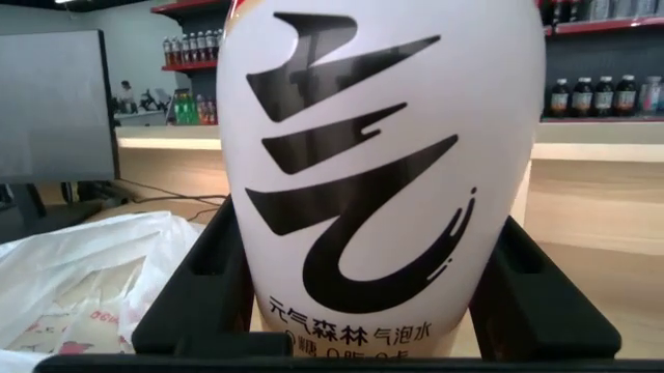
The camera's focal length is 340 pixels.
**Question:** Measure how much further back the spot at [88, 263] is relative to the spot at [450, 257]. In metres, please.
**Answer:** 0.432 m

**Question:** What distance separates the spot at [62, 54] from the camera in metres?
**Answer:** 0.655 m

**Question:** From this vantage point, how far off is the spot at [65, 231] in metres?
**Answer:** 0.478 m

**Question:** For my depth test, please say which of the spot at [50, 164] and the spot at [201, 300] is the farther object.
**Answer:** the spot at [50, 164]

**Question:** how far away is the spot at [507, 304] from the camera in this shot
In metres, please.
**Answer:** 0.074 m

